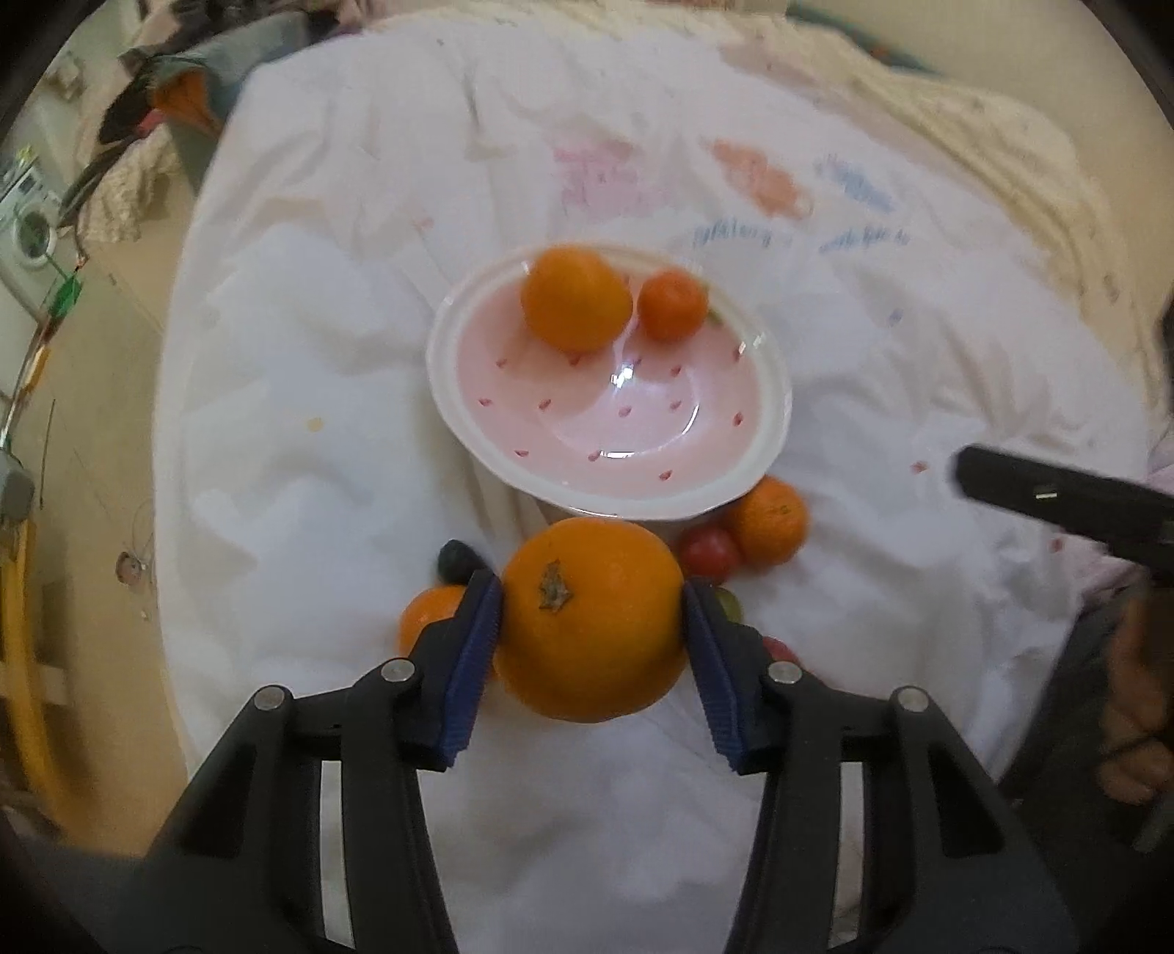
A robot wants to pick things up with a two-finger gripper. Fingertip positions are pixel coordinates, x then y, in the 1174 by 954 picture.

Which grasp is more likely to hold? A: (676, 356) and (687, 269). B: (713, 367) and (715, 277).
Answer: A

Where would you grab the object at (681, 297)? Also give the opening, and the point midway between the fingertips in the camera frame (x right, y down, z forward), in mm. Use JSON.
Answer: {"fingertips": [[610, 277], [734, 338]], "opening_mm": 85, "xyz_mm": [50, -101, 261]}

